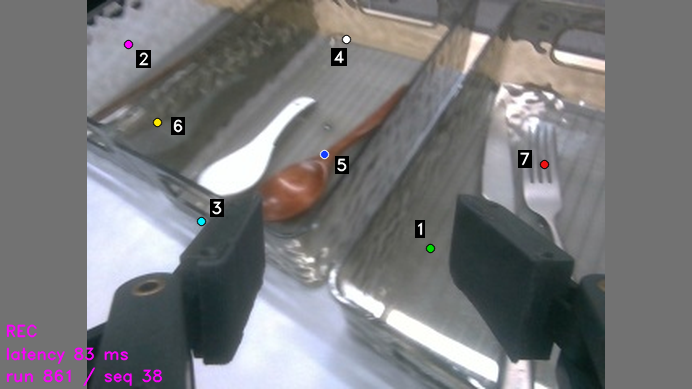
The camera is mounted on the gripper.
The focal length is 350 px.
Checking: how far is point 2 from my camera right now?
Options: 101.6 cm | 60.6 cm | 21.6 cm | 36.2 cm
36.2 cm
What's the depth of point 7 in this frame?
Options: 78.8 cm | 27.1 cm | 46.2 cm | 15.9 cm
27.1 cm
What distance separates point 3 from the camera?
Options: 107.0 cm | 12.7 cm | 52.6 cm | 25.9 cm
25.9 cm
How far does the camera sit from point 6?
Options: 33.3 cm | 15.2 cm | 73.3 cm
33.3 cm
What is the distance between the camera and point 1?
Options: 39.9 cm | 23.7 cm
23.7 cm
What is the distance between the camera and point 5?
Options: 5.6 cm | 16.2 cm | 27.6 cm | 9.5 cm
27.6 cm
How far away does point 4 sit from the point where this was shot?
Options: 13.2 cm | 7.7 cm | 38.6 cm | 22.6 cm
38.6 cm
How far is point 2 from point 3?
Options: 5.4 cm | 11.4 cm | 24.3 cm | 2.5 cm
24.3 cm
